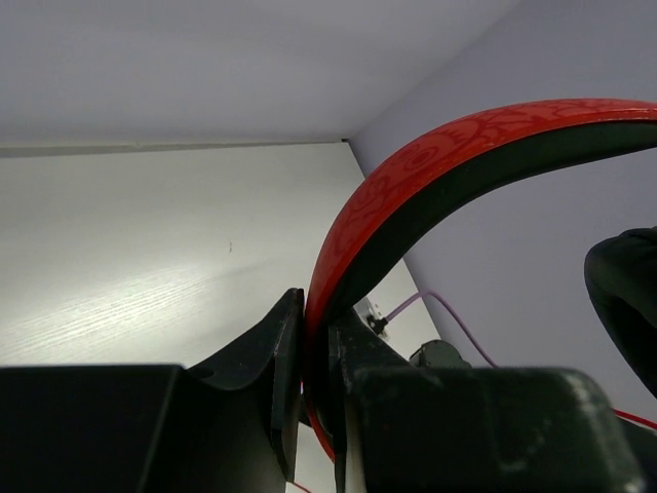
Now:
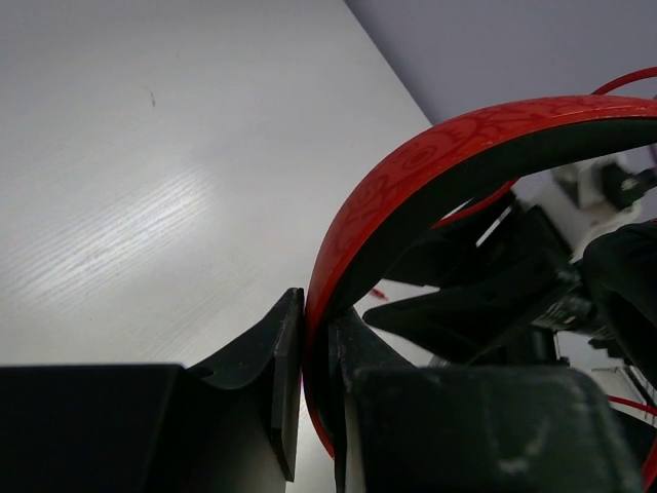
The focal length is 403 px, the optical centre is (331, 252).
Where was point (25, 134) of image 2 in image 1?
[147, 259]
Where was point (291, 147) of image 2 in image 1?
hidden
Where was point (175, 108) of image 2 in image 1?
[242, 255]
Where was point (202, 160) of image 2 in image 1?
[252, 296]
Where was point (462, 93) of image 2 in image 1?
[446, 279]
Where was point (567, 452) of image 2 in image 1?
on the gripper
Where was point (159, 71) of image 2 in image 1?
[238, 228]
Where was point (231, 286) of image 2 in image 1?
hidden
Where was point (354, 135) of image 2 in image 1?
hidden
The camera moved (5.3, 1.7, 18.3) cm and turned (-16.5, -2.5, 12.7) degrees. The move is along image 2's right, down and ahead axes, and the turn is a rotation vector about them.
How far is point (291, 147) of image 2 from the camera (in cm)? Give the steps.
In image 1: hidden, so can't triangulate
Estimated depth ≈ 57.1 cm
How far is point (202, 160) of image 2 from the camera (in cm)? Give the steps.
In image 1: (252, 296)
Lens distortion: small
Without the rotation = (252, 296) rotated by (16.5, 2.5, -12.7) degrees = (268, 195)
Disparity in x = 268 - 202 = 66 px
Pixels from centre = 268 - 331 = -63 px
Depth = (focal length × move right - pixels from centre × move ahead) / disparity = (403 × 5.3 - (-63) × 18.3) / 66 = (2135.9 - (-1152.9)) / 66 = 3288.8 / 66 = 49.8 cm
